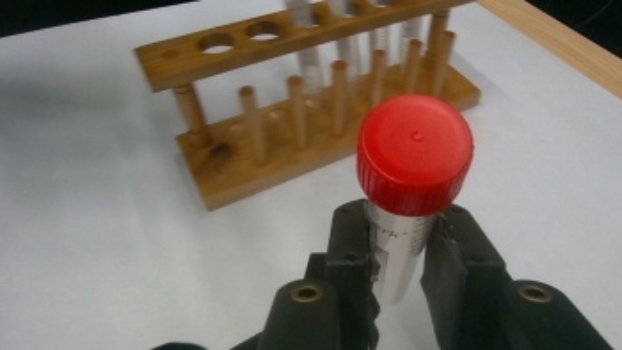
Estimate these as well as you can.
farther from camera: the red cap or the wooden rack? -> the wooden rack
Am I right that the red cap is wider than 40 mm? Return a boolean. -> false
